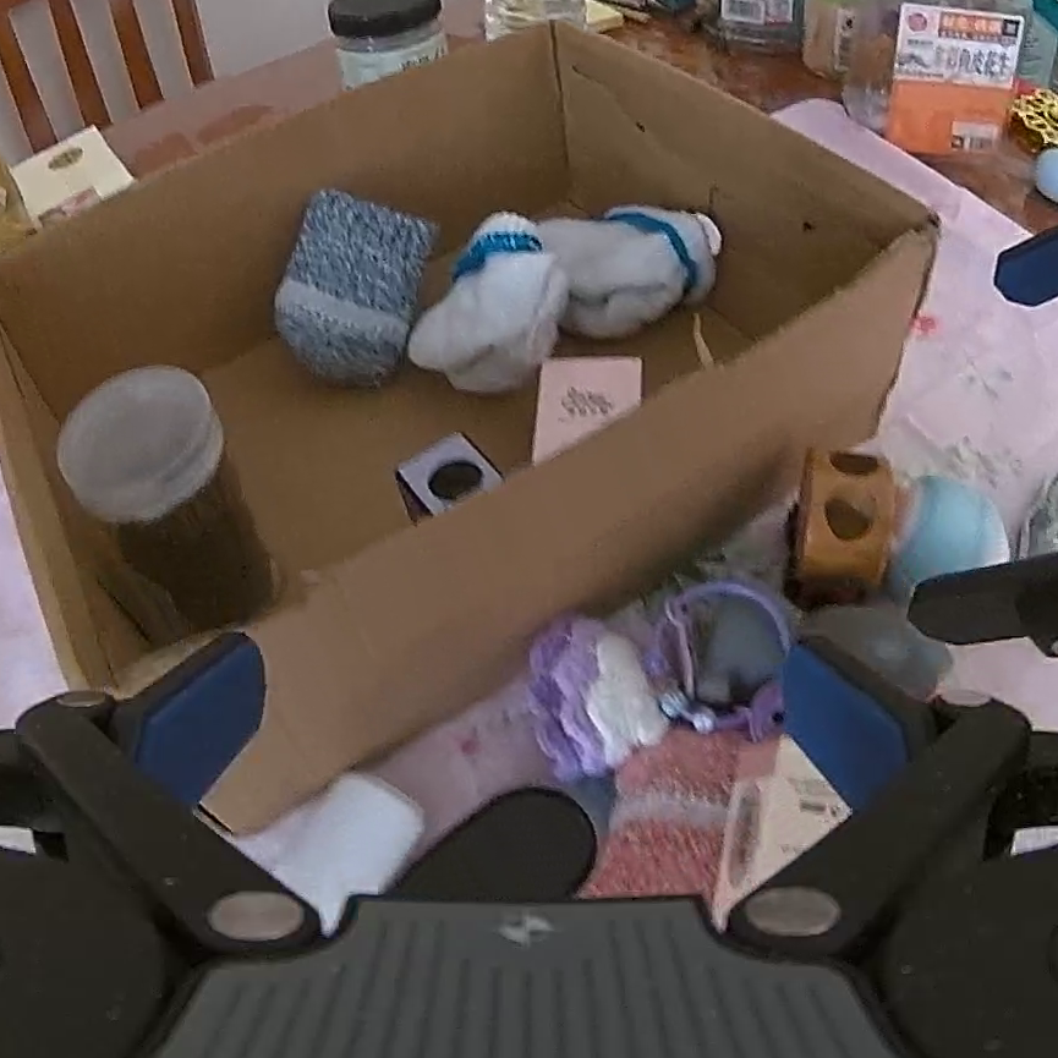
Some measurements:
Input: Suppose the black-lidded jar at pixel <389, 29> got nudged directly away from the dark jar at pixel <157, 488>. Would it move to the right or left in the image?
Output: Right
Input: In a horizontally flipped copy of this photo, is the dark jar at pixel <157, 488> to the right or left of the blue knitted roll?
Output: Right
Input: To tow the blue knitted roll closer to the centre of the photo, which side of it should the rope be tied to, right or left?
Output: Right
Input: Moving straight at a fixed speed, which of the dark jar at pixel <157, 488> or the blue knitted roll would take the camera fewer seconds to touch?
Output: The dark jar
